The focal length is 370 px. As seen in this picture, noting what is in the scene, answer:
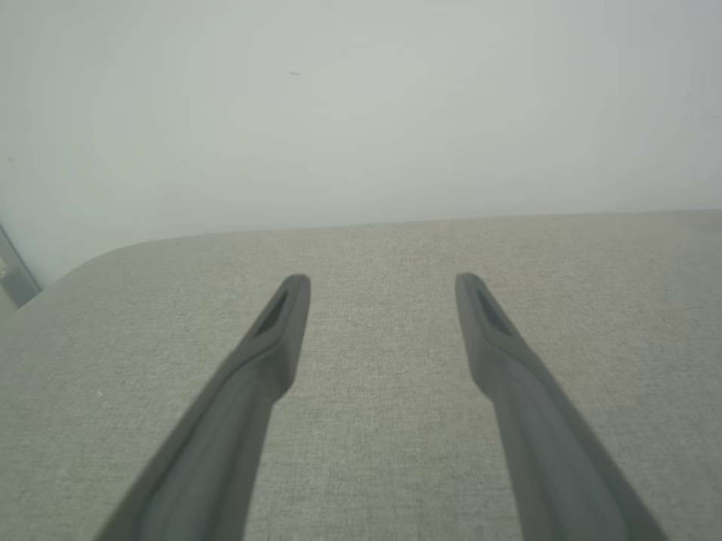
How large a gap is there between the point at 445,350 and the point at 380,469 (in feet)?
0.29

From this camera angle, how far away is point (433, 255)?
360 millimetres

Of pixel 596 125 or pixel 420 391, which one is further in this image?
pixel 596 125

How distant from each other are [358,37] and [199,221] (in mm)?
417

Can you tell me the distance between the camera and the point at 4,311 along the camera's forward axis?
74.6cm

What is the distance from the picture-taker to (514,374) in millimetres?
70

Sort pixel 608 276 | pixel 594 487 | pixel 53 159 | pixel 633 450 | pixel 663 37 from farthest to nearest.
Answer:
1. pixel 53 159
2. pixel 663 37
3. pixel 608 276
4. pixel 633 450
5. pixel 594 487

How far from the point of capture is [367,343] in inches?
10.44

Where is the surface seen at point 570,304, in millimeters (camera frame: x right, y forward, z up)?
(163, 269, -27)

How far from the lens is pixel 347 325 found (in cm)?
28.3

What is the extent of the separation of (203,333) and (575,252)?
0.34 m

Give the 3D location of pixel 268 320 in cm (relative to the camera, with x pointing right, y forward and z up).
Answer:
(-2.2, 9.1, -1.2)

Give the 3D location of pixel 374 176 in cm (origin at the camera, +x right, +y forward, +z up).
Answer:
(2.3, 61.0, 15.7)

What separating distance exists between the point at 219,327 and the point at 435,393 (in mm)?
180

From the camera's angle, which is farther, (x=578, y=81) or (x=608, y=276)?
(x=578, y=81)

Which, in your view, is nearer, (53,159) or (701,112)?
(701,112)

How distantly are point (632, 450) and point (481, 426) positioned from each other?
0.08m

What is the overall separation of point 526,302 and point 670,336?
98 millimetres

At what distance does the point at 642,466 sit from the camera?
17.0 cm

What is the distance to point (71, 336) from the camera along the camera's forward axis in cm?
32.6

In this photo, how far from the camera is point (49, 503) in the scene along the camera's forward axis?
0.20 m

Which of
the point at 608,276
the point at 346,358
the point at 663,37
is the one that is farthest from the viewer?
the point at 663,37

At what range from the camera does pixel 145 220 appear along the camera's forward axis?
69.8cm
